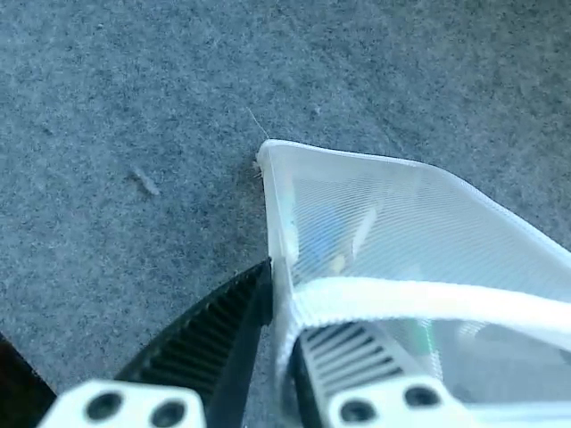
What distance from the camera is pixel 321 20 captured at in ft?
0.935

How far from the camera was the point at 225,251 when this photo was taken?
285 mm

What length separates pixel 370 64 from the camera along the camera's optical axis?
28.7cm

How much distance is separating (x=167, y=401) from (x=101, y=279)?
0.238 meters

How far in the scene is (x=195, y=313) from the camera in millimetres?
106

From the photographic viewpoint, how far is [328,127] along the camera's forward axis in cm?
28.6

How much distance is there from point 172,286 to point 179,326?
0.638ft

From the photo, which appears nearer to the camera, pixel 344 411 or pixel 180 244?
pixel 344 411

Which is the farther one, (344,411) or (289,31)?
(289,31)

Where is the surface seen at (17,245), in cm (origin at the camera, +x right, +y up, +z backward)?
(-18.6, -2.1, -28.0)

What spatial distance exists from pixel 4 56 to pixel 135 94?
0.313 ft

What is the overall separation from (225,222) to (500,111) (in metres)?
0.211

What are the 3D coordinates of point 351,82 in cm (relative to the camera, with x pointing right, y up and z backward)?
(4.7, 9.5, -28.8)

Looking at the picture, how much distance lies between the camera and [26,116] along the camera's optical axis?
28.0 cm

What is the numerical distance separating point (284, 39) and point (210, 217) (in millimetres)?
136

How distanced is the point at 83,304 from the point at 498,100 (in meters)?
0.326

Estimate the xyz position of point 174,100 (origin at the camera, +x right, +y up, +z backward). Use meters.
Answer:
(-0.079, 0.081, -0.285)

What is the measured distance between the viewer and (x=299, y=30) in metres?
0.287

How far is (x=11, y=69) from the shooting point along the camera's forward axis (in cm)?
28.1

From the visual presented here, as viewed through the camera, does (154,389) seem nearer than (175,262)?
Yes

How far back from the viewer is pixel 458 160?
28.7 cm
